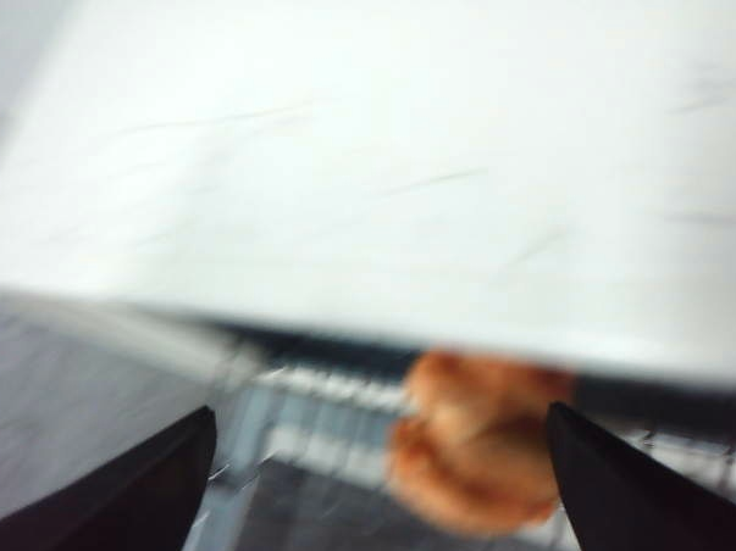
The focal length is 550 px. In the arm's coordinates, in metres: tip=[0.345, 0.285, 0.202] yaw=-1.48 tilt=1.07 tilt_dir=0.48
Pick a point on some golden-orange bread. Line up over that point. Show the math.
Golden-orange bread: at (466, 508)
Spot straight below the gripper: (475, 471)
Gap right in the image ≈ -0.007 m
Gap up in the image ≈ -0.008 m
Image right, in the arm's axes = (cos(yaw), sin(yaw)) = (cos(-1.48), sin(-1.48)) = (0.091, -0.996)
Image up, in the arm's axes = (-sin(yaw), cos(yaw)) = (0.996, 0.091)
Move = gap right · image right + gap up · image up = -0.007 · (0.091, -0.996) + (-0.008) · (0.996, 0.091) = (-0.009, 0.006) m
Goal = tip + move = (0.345, 0.285) + (-0.009, 0.006) = (0.336, 0.291) m
Distance to move = √((-0.009)² + 0.006²) = 0.011 m
Already lined up (within 0.02 m)? 0.011 < 0.02, so yes
